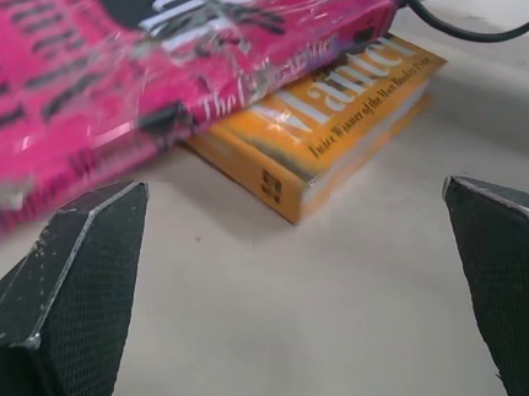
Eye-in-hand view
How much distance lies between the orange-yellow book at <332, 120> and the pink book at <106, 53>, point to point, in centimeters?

Roughly 10.9cm.

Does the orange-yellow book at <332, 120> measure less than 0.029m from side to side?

no

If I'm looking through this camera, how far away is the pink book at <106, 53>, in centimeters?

Close to 21.7cm.

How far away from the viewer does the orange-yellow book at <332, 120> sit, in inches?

The orange-yellow book at <332, 120> sits about 9.2in away.

